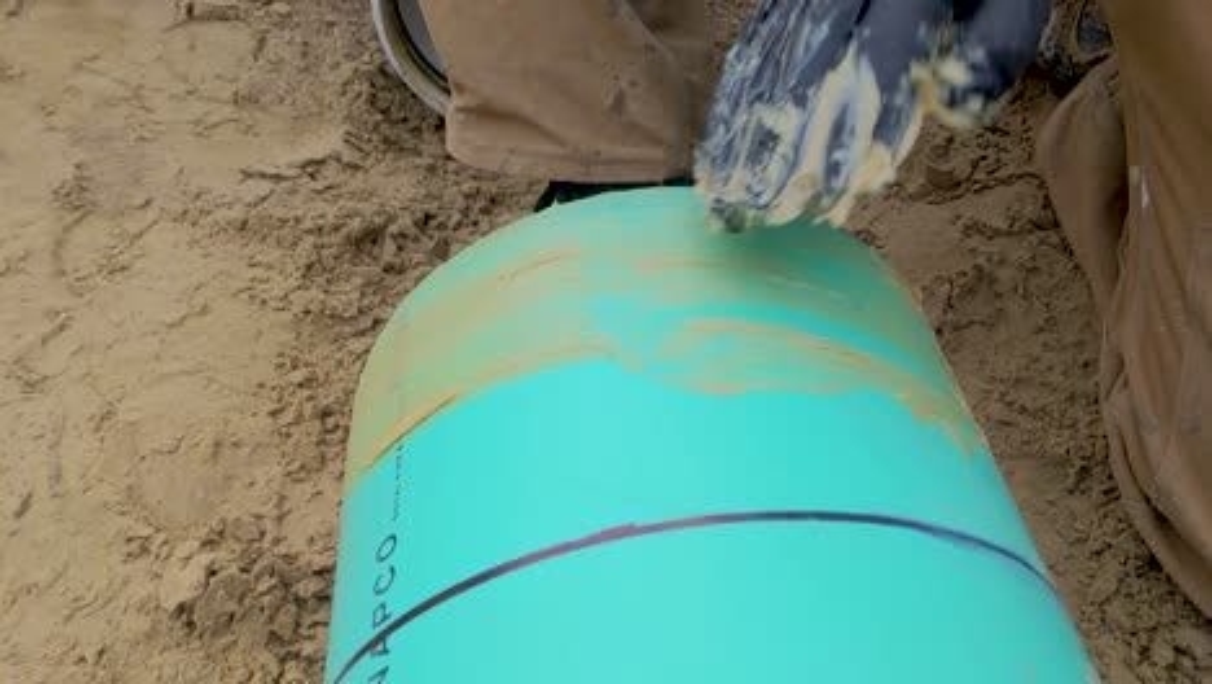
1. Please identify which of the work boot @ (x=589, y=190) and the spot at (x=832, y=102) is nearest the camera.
The closer one is the spot at (x=832, y=102).
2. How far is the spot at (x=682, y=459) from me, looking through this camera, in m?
1.16 metres.
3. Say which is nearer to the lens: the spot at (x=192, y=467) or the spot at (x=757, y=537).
The spot at (x=757, y=537) is in front.
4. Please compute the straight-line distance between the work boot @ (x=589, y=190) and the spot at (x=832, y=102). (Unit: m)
~0.41 metres
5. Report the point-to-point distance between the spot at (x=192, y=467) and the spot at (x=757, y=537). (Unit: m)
Close to 0.57 metres.
